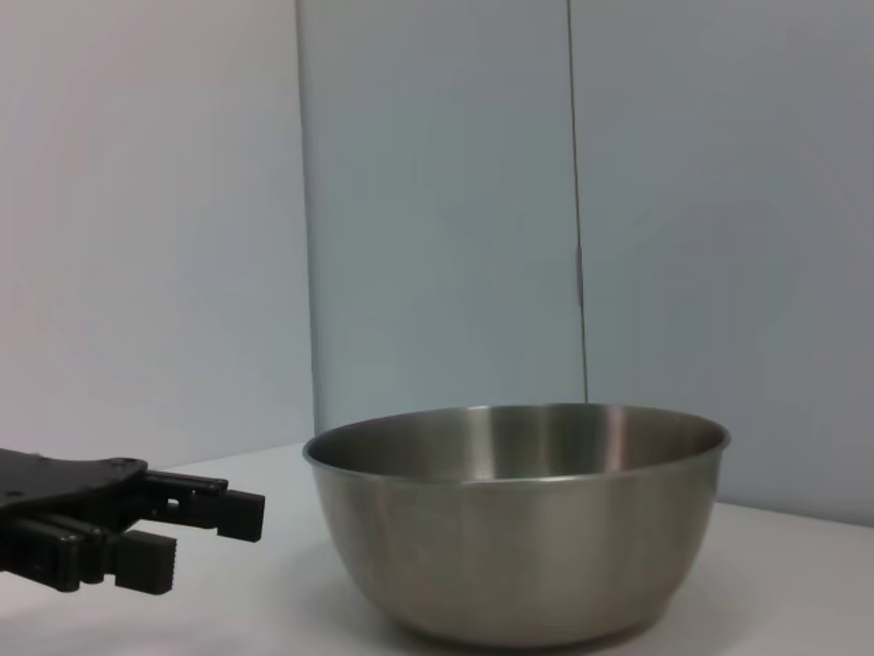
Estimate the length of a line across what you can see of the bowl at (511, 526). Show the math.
Actual size ≈ 17.9 cm
Edges: (328, 526), (706, 526)
Apparent size = 706 - 328 = 378 px
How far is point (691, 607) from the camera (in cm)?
43.2
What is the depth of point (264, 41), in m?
0.94
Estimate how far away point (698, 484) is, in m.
0.37
